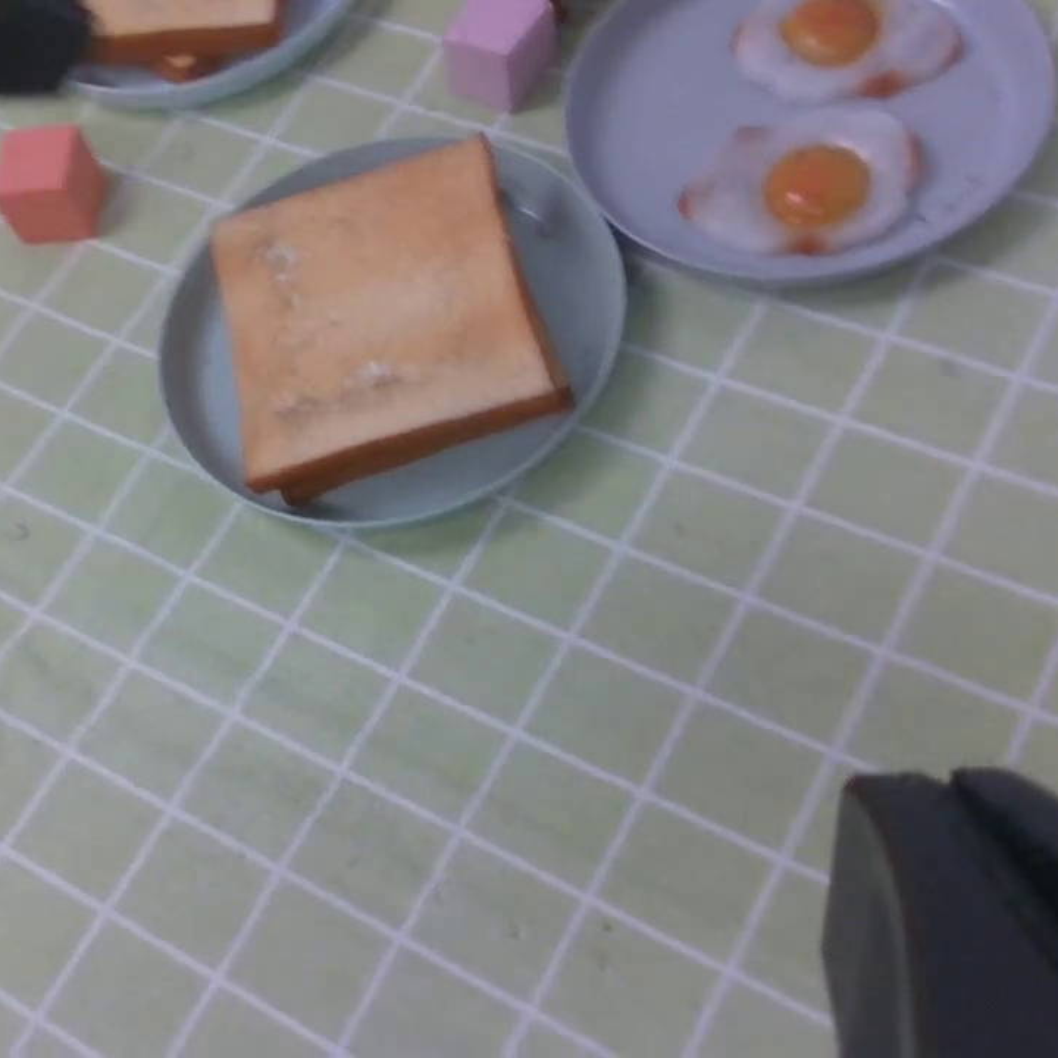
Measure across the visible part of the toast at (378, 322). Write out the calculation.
Actual size ≈ 11.4 cm
Opposite edges: (236, 369), (522, 275)
Apparent size = √((522 − 236)² + (369 − 275)²) = 301 px
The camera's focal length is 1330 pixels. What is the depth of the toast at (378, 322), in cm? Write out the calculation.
Distance from the camera = focal length × actual size / apparent size = 1330 × 11.4 / 301 = 50.4 cm
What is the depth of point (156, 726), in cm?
49.8
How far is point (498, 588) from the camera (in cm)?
49.1
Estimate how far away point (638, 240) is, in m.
0.523
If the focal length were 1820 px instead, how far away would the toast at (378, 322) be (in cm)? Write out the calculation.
Distance from the camera = focal length × actual size / apparent size = 1820 × 11.4 / 301 = 68.9 cm
